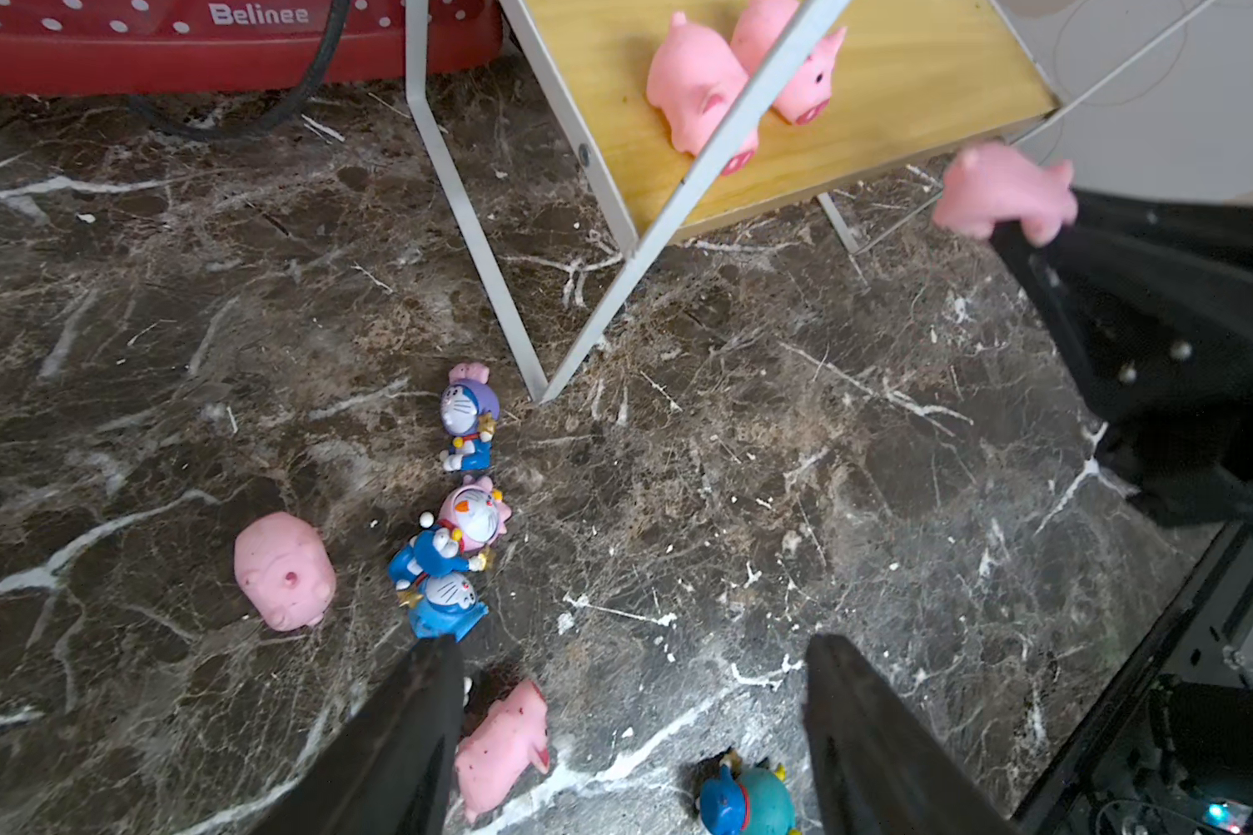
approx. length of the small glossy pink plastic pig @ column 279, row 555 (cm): 4.5
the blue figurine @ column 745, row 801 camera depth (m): 0.265
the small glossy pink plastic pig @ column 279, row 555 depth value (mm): 229
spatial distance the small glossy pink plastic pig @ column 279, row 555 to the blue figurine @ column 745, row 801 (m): 0.236
